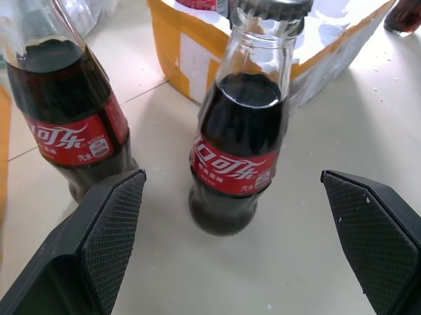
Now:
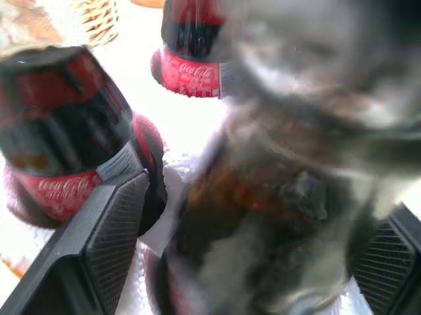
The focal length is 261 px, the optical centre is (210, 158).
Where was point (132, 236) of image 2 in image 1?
on the gripper
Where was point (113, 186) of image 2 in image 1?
on the gripper
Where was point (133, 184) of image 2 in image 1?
on the gripper
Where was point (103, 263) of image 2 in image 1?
on the gripper
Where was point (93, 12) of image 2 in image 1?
out of view
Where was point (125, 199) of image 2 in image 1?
on the gripper
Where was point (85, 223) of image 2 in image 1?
on the gripper
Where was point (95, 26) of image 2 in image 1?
out of view
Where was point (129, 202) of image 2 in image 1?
on the gripper
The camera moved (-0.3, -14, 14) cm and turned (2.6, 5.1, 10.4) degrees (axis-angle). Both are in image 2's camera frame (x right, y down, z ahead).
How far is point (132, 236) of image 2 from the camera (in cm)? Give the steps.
Same point in image 1: it moves with the camera, so can't triangulate
Depth: about 8.5 cm
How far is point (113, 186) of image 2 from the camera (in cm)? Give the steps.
Same point in image 1: it moves with the camera, so can't triangulate
Depth: about 8.0 cm
